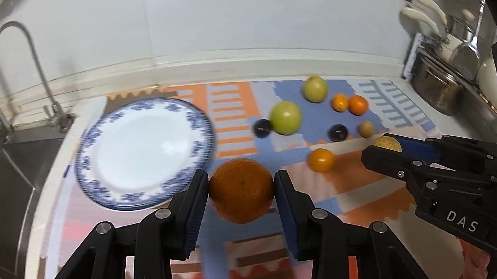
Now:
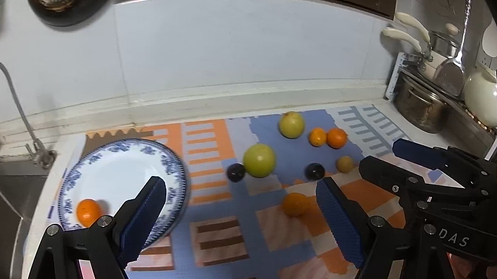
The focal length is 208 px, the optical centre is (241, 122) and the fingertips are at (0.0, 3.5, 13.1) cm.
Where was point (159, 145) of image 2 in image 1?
[184, 103]
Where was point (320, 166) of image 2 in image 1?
[344, 127]
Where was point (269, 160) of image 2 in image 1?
[295, 116]
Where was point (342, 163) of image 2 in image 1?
[364, 127]
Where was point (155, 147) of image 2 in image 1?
[180, 105]
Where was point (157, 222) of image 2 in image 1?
[183, 175]
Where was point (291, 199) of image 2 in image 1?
[316, 156]
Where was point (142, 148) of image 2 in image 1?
[166, 106]
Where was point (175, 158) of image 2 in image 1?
[200, 114]
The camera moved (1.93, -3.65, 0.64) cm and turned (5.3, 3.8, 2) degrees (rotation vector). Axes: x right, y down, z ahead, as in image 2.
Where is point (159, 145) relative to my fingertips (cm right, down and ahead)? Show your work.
Same point in image 1: (184, 103)
Lens distortion: too large to triangulate
Depth by eye ≈ 33.1 cm
Right of the camera ≈ -13.8 cm
Down from the camera ≈ 3.9 cm
From the fingertips = (right, down, depth) - fingertips = (-13.8, 3.9, 33.1) - (0.0, 3.5, 13.1) = (-13.8, 0.4, 20.0) cm
Would the fingertips close on that exact spot? no
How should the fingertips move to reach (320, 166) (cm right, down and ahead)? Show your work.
Same point in image 1: (344, 127)
Lens distortion: too large to triangulate
Depth by eye ≈ 29.3 cm
Right of the camera ≈ 12.0 cm
Down from the camera ≈ 6.7 cm
From the fingertips = (right, down, depth) - fingertips = (12.0, 6.7, 29.3) - (0.0, 3.5, 13.1) = (12.0, 3.2, 16.2) cm
Would the fingertips close on that exact spot? no
